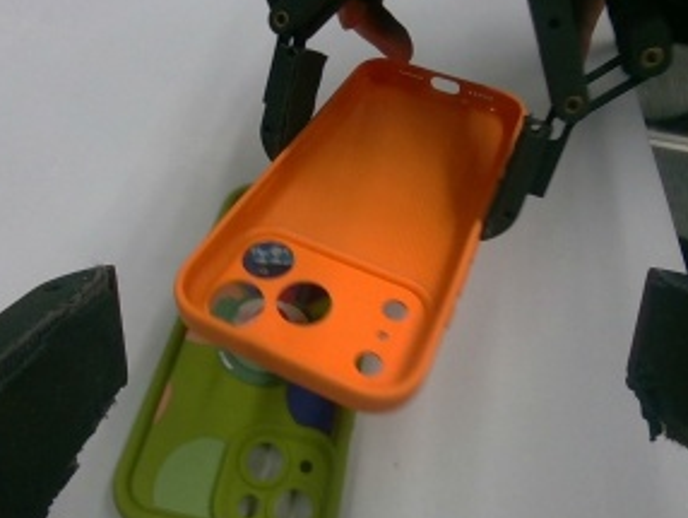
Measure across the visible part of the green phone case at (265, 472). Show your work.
Physical span ~ 7.4 cm
Opposite edges: (138, 419), (338, 503)
Span in the image = sqrt((338 - 138)**2 + (503 - 419)**2) = 217 px
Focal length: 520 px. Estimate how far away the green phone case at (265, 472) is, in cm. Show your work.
Depth = focal length * physical span / span in the image = 520 * 7.4 / 217 = 17.7 cm
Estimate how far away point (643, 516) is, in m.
0.184
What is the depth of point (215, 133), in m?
0.289
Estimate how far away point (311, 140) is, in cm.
18.8
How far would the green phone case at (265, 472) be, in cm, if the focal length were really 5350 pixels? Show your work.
Depth = focal length * physical span / span in the image = 5350 * 7.4 / 217 = 182.4 cm
